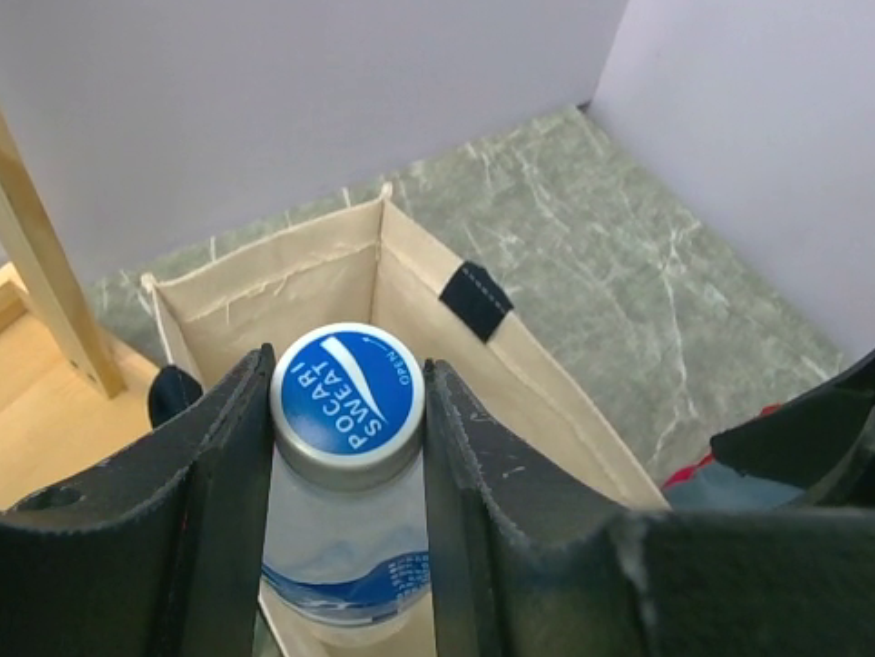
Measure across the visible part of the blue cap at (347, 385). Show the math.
Physical span: about 3.1 cm
Edge pixels: (347, 323), (347, 487)
Span in the image = 487 - 323 = 164 px
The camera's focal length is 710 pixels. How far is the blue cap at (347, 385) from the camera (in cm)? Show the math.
Distance = focal length * physical span / span in the image = 710 * 3.1 / 164 = 13.4 cm
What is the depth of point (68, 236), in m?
0.616
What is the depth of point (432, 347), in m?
0.425
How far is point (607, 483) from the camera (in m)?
0.338
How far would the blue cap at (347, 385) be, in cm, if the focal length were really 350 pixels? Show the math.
Distance = focal length * physical span / span in the image = 350 * 3.1 / 164 = 6.6 cm
